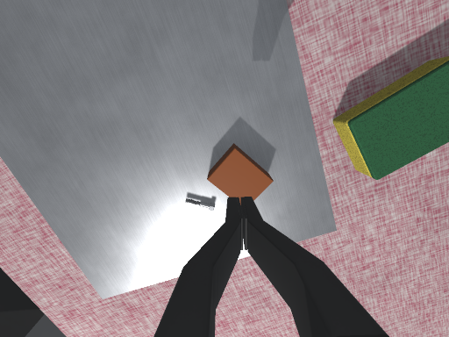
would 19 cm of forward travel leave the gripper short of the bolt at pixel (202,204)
No.
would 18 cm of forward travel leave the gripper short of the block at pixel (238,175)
No.
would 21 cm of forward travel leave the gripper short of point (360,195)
No.
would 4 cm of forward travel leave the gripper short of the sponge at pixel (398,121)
Yes.
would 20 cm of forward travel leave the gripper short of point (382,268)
No.
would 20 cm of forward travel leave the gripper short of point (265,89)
No.
